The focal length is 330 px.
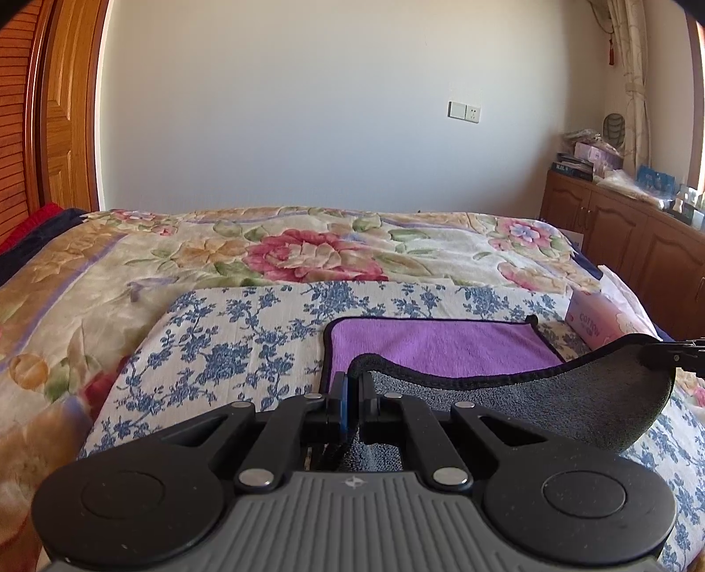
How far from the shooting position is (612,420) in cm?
15.6

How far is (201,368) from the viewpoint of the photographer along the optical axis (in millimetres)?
283

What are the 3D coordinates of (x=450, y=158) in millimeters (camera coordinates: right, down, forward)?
(475, -629, 1477)

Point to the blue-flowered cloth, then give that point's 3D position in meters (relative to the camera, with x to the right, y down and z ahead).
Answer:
(246, 338), at (-0.112, 0.055, 0.333)

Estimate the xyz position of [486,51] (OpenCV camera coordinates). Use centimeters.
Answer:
(65.5, -118.1, 122.9)

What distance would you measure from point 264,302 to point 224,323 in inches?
2.59

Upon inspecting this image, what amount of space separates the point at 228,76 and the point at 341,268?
124.8 centimetres

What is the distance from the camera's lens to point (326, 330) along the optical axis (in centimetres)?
35.6

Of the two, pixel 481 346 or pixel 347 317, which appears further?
pixel 347 317

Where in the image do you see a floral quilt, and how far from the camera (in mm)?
[307,250], 636 mm

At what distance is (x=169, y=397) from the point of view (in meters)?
0.242

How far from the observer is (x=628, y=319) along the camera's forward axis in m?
0.314

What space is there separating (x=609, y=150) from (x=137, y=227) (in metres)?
1.928

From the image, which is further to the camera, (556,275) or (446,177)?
(446,177)

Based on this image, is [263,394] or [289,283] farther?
[289,283]

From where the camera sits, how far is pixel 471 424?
3.09 inches

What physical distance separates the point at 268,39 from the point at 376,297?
1397 millimetres

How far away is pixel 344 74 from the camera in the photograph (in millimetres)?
1263

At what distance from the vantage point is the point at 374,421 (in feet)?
0.313
